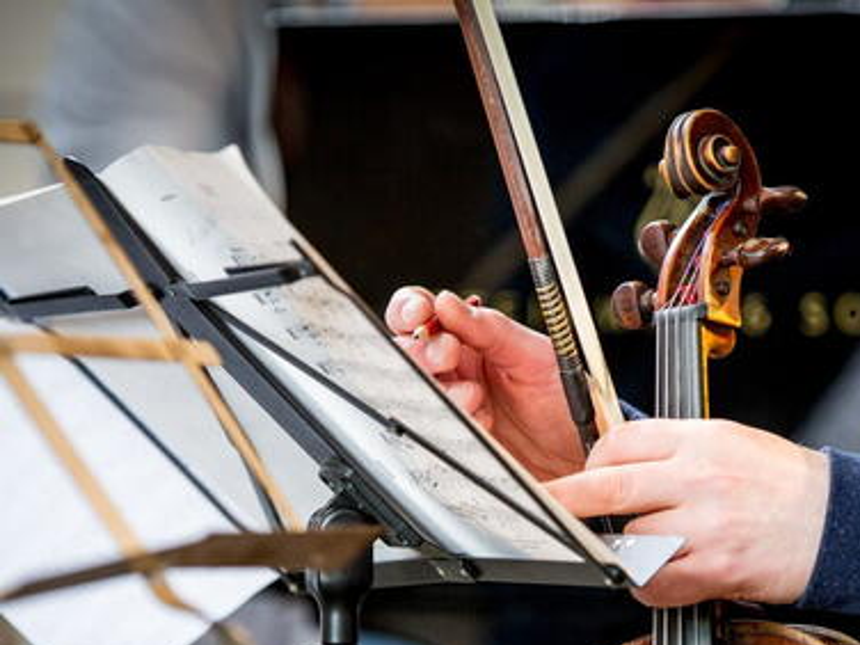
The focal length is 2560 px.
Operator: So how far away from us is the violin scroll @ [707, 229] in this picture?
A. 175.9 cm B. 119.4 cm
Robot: B
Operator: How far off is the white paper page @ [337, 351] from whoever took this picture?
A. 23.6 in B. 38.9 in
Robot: B
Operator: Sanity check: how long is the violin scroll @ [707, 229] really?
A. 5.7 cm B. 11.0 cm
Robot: B
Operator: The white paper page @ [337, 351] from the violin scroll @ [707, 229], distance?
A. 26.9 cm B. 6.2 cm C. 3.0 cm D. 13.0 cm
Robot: A
